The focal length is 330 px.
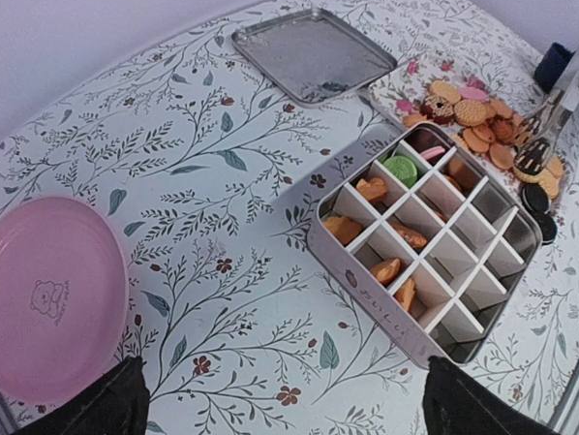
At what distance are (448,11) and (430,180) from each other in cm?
53.9

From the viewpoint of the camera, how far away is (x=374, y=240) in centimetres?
28.5

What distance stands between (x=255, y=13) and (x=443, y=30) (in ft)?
1.181

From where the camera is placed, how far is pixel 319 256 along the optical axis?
29.0cm

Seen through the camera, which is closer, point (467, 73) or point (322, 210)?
point (322, 210)

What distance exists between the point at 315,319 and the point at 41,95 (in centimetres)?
45.3

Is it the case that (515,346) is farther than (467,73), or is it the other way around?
(467,73)

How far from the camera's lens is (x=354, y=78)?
411 mm

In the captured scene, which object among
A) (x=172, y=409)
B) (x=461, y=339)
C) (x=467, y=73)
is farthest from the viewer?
(x=467, y=73)

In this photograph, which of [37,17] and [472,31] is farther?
[472,31]

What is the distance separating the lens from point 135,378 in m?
0.085

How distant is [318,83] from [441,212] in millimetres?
223

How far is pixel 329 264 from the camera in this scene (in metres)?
0.283

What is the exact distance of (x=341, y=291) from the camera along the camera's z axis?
0.289m

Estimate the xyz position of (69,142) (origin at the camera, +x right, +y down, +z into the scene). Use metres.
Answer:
(-0.267, -0.090, 0.332)

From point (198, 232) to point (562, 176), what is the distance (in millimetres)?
510

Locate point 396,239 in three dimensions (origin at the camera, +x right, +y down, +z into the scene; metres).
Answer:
(0.087, 0.018, 0.258)

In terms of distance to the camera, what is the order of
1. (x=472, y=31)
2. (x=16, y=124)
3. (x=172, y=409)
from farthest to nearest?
(x=472, y=31) > (x=16, y=124) > (x=172, y=409)

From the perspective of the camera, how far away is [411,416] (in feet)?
0.795

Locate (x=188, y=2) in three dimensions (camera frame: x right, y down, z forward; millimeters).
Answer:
(-156, -332, 420)

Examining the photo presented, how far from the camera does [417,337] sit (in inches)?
9.04

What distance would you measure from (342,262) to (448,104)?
0.924ft

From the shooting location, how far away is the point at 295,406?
0.242m
